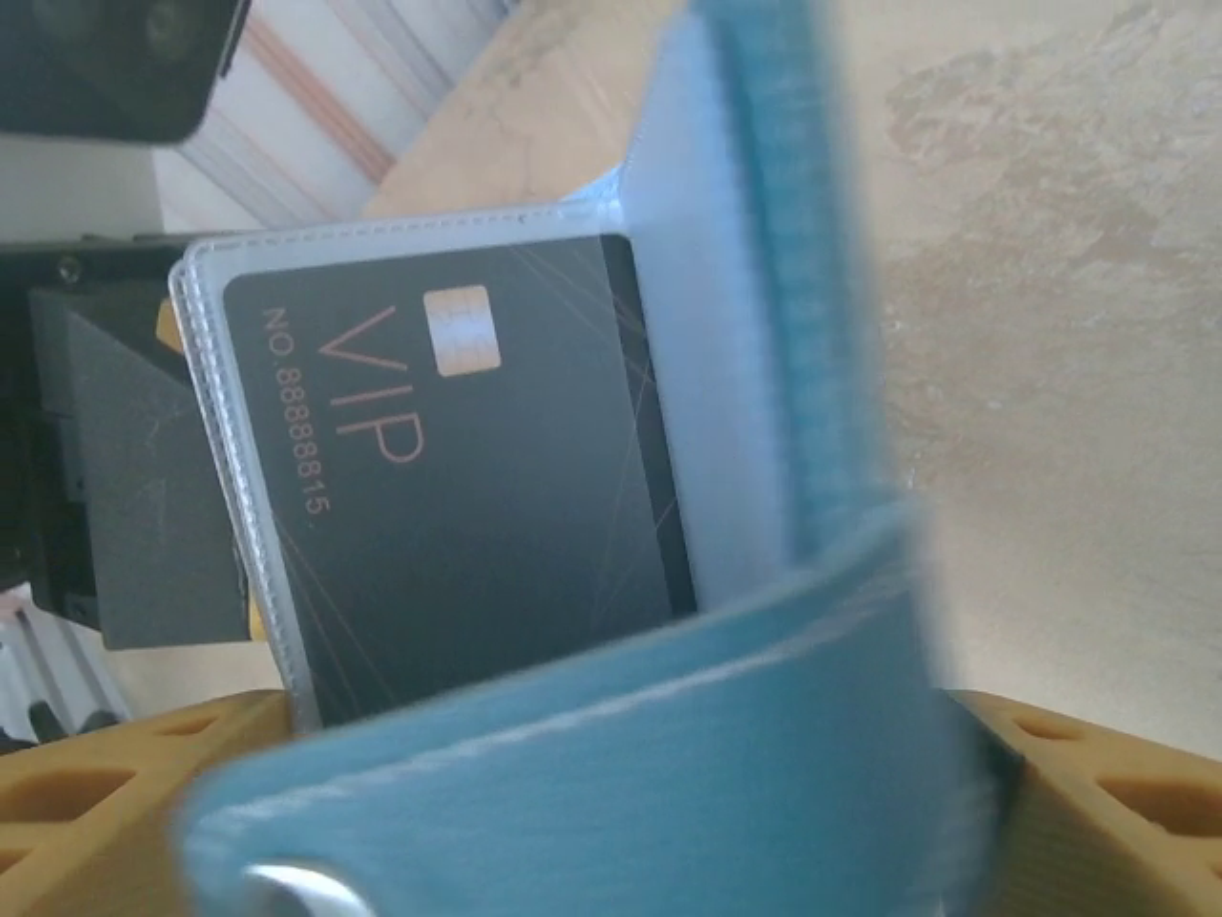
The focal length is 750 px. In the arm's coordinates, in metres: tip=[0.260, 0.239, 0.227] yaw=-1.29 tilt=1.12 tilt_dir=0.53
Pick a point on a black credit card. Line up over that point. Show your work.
Black credit card: at (480, 497)
Where the gripper would land: (914, 872)
Gap right in the image ~ -0.009 m
Gap up in the image ~ 0.024 m
Image right, in the arm's axes = (cos(yaw), sin(yaw)) = (cos(-1.29), sin(-1.29)) = (0.277, -0.961)
Image up, in the arm's axes = (-sin(yaw), cos(yaw)) = (0.961, 0.277)
Move = gap right * image right + gap up * image up = -0.009 * (0.277, -0.961) + 0.024 * (0.961, 0.277) = (0.021, 0.015) m
Target = tip + move = (0.260, 0.239) + (0.021, 0.015) = (0.281, 0.254) m
Distance to move = sqrt(0.021**2 + 0.015**2) = 0.026 m
Lined up before the move (within 0.02 m)? 0.026 >= 0.02, so no
